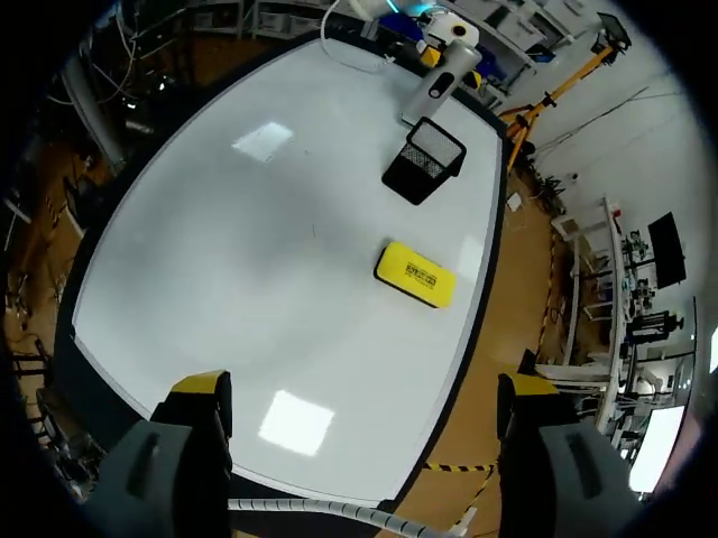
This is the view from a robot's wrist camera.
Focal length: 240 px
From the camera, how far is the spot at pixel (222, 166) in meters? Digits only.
0.270
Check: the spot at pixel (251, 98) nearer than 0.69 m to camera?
Yes.
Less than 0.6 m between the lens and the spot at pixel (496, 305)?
No.
